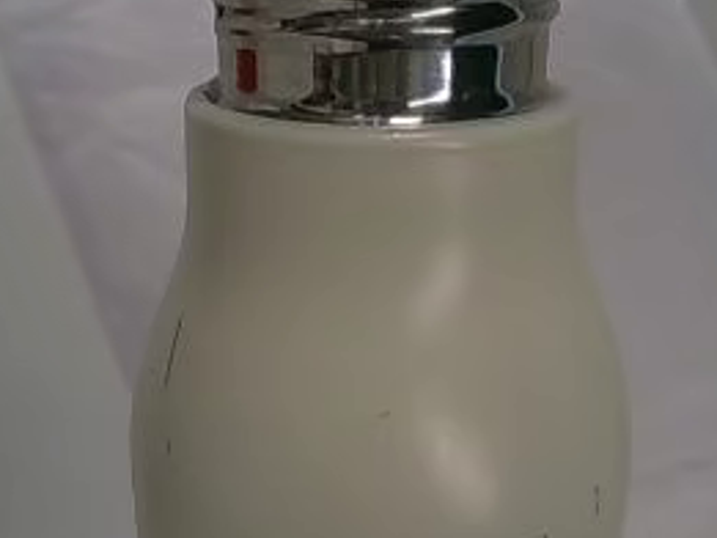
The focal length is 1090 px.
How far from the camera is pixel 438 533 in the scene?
0.400 feet

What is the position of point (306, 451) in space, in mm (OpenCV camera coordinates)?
(-6, 21, 120)

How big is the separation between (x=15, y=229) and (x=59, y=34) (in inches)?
6.04

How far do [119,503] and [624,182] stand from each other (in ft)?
0.878

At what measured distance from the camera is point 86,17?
1.892 feet

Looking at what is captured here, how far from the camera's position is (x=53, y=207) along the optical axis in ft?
1.680

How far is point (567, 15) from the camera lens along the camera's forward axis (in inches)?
20.27

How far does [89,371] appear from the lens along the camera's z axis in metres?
0.476

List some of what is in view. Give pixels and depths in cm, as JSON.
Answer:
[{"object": "thermos", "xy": [380, 473], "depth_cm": 12.0}]

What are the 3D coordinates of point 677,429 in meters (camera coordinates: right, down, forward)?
(0.144, 0.073, 0.488)

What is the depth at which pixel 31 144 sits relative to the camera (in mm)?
519

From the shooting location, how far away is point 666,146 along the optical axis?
499 millimetres

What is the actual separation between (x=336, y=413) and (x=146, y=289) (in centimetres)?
45.2

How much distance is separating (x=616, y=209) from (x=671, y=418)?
0.322 ft

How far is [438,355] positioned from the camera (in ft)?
0.395
